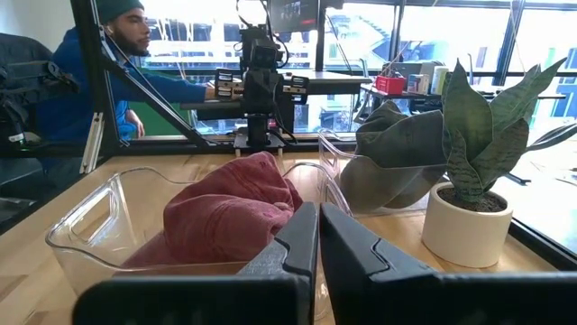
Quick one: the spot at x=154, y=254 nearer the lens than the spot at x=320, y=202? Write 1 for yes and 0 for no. 1
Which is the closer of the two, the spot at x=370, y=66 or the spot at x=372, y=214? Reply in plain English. Between the spot at x=370, y=66 and the spot at x=372, y=214, the one more in the foreground is the spot at x=372, y=214.
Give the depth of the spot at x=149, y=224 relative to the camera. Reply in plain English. As far as I can tell, the spot at x=149, y=224 is 431 millimeters from the camera.
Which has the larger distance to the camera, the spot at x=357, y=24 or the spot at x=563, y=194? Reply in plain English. Measured from the camera, the farther of the spot at x=357, y=24 and the spot at x=563, y=194 is the spot at x=357, y=24.
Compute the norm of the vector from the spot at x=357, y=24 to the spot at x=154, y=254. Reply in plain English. The Euclidean distance from the spot at x=357, y=24 to the spot at x=154, y=254 measures 3925 millimeters.
